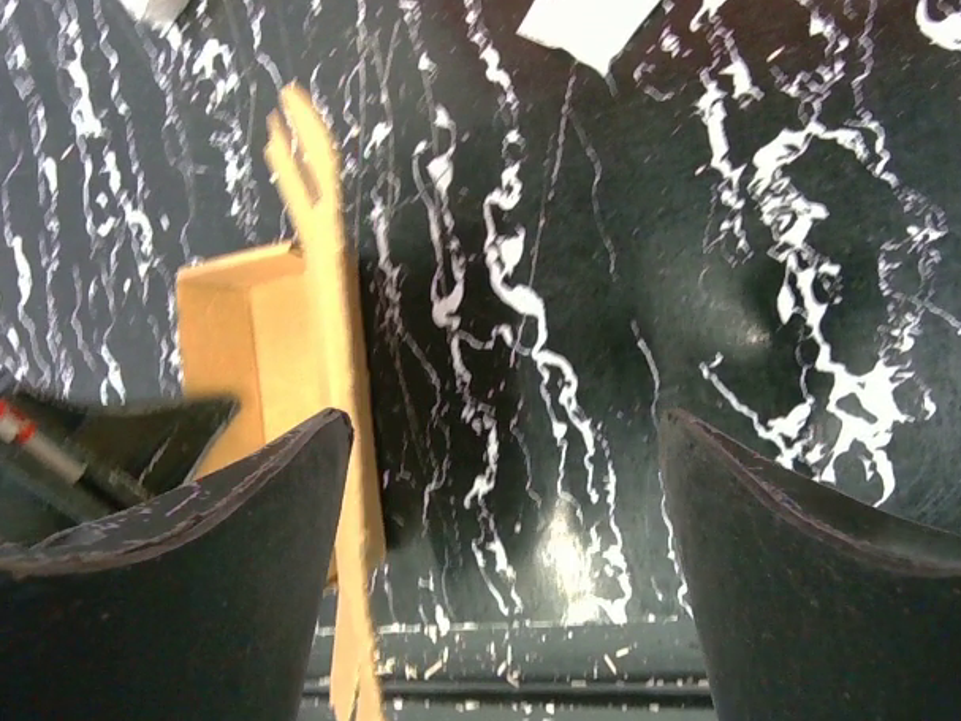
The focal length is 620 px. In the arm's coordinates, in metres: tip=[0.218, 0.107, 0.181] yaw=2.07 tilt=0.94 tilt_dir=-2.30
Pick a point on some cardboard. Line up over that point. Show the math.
Cardboard: pixel (273, 338)
Spot straight below the gripper: (656, 384)
Offset right in the image ≈ -0.239 m
Offset up in the image ≈ 0.026 m
Image right, in the arm's axes = (cos(yaw), sin(yaw)) = (cos(2.07), sin(2.07)) = (-0.479, 0.878)
Image up, in the arm's axes = (-sin(yaw), cos(yaw)) = (-0.878, -0.479)
Move = offset right × image right + offset up × image up = -0.239 × (-0.479, 0.878) + 0.026 × (-0.878, -0.479) = (0.092, -0.222) m
New position = tip + move = (0.218, 0.107) + (0.092, -0.222) = (0.310, -0.115) m
Distance to move = √(0.092² + (-0.222)²) = 0.240 m
Lined up before moving (within 0.02 m)? 0.240 ≥ 0.02, so no
